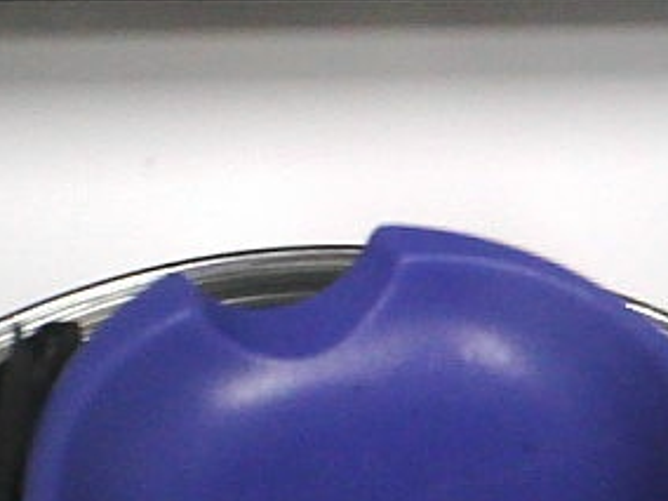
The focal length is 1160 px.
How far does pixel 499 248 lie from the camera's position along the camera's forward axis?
0.111 meters

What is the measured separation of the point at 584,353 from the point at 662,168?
15.36 inches

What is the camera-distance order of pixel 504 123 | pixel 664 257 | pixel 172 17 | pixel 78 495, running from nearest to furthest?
1. pixel 78 495
2. pixel 172 17
3. pixel 504 123
4. pixel 664 257

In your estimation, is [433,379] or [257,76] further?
[257,76]

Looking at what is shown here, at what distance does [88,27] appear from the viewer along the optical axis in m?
0.413

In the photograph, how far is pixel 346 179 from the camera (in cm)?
45.3

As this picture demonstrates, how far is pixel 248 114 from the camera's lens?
0.435 metres

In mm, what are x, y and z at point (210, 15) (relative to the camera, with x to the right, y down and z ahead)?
(-45, -86, 419)

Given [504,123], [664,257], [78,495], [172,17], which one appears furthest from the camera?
[664,257]

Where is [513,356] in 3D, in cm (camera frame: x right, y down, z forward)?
(1.6, 0.9, 10.6)

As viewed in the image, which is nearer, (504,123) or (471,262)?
(471,262)

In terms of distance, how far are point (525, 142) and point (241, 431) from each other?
1.225 ft

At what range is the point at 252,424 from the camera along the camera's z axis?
0.102 m

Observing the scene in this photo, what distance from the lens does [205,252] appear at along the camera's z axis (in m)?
0.453

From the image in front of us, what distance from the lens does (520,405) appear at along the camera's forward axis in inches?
4.07

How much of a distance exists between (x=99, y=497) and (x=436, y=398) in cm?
2.9

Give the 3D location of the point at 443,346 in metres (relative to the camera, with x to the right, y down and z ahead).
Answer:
(0.010, 0.009, 0.106)

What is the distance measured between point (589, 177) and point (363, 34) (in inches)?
4.48

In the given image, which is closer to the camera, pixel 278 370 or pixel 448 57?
pixel 278 370

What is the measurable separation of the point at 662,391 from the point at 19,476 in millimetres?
52

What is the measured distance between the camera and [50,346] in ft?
0.348

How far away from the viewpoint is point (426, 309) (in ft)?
0.354
